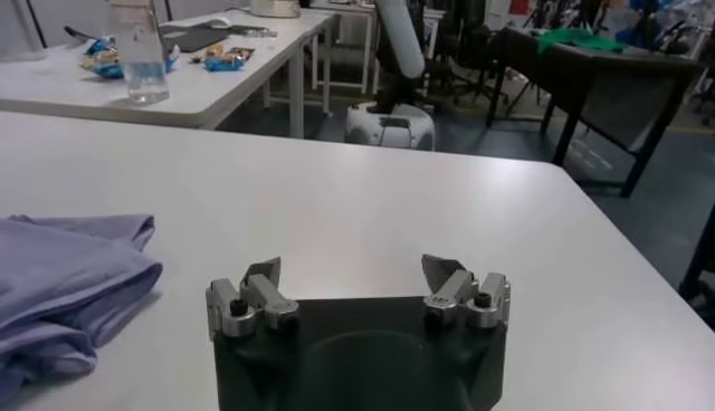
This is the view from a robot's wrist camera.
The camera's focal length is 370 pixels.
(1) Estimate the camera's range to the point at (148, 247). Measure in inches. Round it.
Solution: About 14 in
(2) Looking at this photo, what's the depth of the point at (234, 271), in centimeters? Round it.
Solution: About 34 cm
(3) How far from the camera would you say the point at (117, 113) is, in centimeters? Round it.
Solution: About 62 cm
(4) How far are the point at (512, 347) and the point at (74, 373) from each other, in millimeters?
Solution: About 317 mm
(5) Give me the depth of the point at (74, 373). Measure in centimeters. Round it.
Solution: About 24 cm
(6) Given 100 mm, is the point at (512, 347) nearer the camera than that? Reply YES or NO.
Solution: NO
